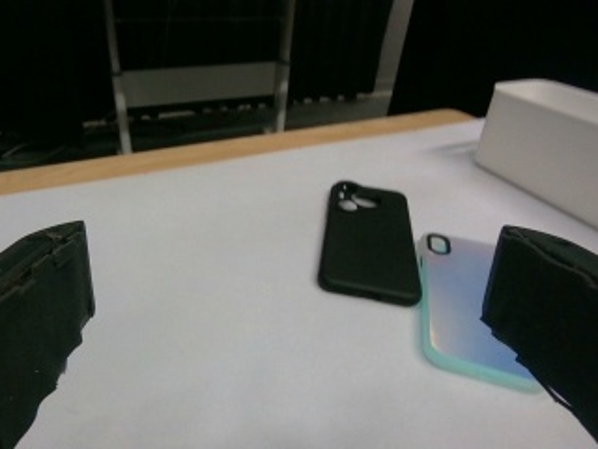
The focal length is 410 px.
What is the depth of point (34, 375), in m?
0.069
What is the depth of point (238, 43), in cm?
205.1
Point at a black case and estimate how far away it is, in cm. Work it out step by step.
Pixel: (369, 244)
Edge pixels: (325, 236), (413, 248)
Size in pixels = √((413 − 325)² + (248 − 236)²) = 89 px
Physical size ≈ 7.5 cm
Distance = focal length × physical size / size in pixels = 410 × 7.5 / 89 = 34.6 cm
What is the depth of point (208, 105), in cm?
185.0
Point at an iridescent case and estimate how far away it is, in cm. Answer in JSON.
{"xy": [466, 313], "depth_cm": 29.1}
